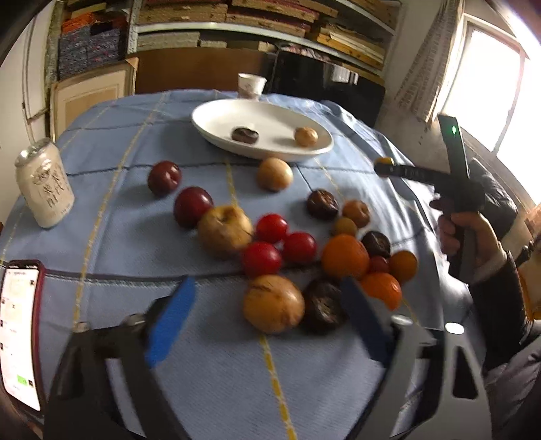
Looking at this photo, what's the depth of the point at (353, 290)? 90 millimeters
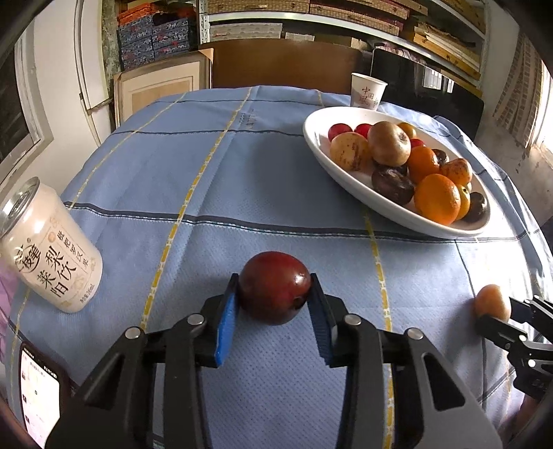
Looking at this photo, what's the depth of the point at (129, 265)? 135 millimeters
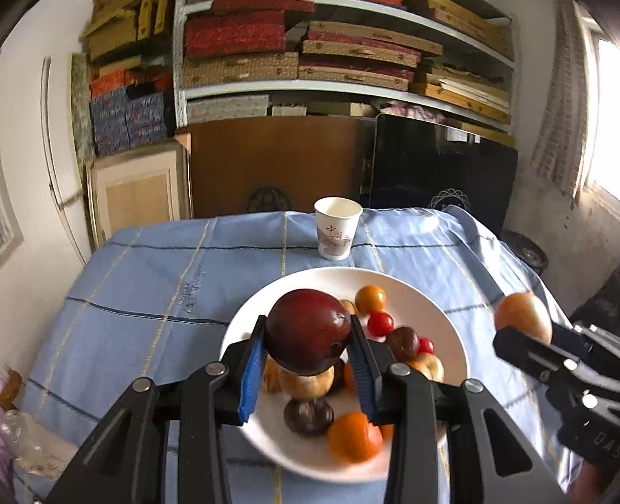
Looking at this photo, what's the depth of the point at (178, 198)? 1053 millimeters
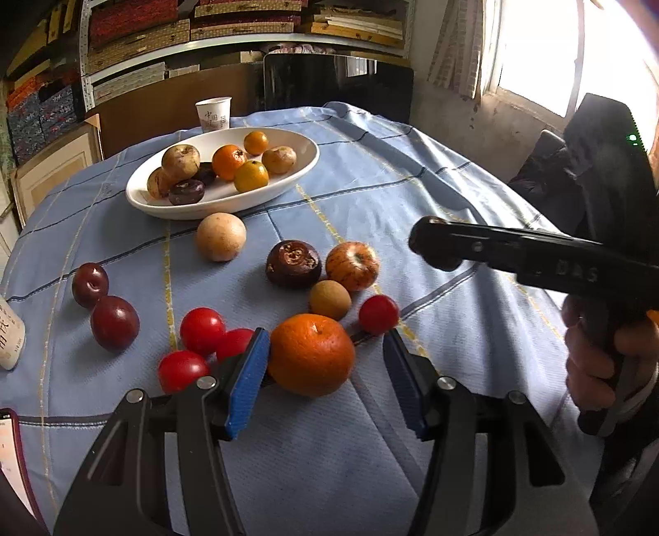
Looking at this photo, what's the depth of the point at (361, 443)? 115 millimeters
